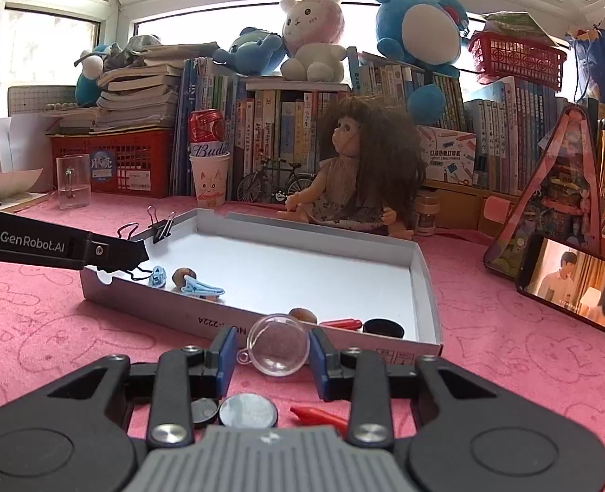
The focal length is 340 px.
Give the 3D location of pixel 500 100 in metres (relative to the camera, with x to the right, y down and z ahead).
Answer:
(0.377, -0.270, 0.530)

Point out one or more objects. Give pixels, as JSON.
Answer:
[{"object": "clear plastic ball", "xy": [278, 345]}]

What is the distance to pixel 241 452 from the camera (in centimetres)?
5.1

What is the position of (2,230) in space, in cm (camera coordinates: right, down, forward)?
(-10.9, -0.6, 9.1)

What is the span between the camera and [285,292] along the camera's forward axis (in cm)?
32.9

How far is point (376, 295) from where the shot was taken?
34.1 cm

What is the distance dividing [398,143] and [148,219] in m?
0.41

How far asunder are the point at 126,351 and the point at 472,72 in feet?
2.56

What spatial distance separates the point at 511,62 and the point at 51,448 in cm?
77.5

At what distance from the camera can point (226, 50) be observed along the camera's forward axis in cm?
64.9

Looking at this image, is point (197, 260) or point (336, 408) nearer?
point (336, 408)

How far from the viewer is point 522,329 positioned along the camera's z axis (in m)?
0.29

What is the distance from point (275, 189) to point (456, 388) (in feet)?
2.03

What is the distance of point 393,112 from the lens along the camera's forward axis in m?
0.49

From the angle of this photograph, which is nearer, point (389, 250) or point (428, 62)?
point (389, 250)

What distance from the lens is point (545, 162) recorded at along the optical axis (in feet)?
1.15

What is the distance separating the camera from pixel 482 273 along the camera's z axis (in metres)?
0.42
